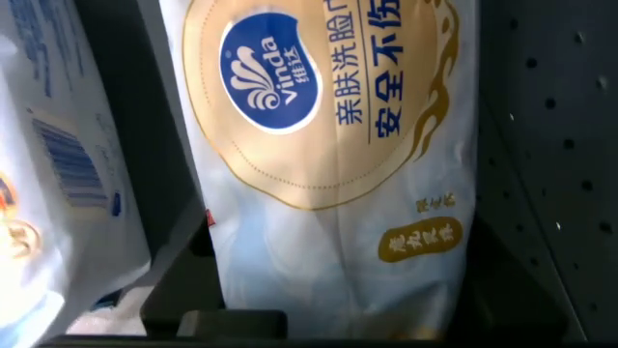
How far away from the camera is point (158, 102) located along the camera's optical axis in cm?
18.9

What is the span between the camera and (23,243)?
80 mm

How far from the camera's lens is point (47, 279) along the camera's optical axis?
82 mm

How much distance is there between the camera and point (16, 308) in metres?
0.078

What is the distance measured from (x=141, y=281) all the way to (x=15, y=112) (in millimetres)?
122

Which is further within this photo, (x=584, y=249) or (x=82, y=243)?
(x=584, y=249)

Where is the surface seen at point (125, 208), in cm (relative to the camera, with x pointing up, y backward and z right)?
(-1.6, -13.9, -8.1)

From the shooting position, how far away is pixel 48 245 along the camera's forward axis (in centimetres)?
8.3

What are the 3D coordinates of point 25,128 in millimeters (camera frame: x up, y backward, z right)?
(12, -84, -75)

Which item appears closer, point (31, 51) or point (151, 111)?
point (31, 51)

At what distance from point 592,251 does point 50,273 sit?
243 mm

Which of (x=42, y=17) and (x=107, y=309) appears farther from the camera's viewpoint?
(x=107, y=309)

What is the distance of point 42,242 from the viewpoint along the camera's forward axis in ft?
0.268

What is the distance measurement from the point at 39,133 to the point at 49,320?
0.166 feet

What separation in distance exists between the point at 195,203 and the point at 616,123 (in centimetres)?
21.8

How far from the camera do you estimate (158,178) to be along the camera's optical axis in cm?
18.7

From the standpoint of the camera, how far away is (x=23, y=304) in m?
0.079
